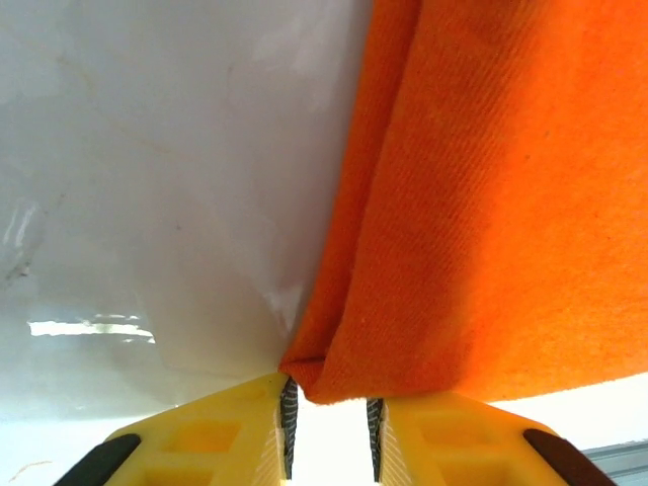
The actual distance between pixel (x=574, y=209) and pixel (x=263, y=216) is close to 6.6 centimeters.
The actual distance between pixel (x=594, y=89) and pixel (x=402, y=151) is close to 3.8 centimeters.
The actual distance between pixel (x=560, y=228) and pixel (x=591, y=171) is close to 1.3 centimeters.
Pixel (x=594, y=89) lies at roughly 7.0 centimeters from the camera.
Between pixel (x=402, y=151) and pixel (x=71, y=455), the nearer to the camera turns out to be pixel (x=402, y=151).
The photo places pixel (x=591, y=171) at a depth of 8.0 centimeters.
